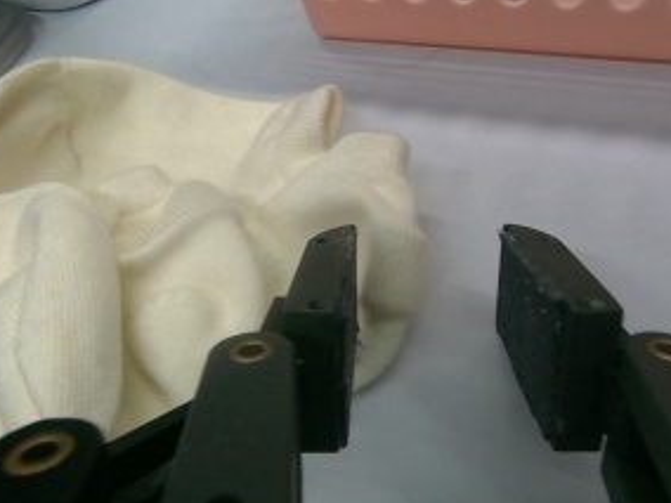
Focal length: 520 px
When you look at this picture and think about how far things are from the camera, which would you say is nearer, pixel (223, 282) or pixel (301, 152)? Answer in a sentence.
The closer one is pixel (223, 282).
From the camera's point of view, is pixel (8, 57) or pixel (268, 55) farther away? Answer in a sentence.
I'd go with pixel (8, 57).
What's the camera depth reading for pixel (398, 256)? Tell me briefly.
About 3.7 inches from the camera.
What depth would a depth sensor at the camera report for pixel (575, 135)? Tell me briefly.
5.1 inches or so.
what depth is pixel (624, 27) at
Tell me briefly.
5.2 inches or so.
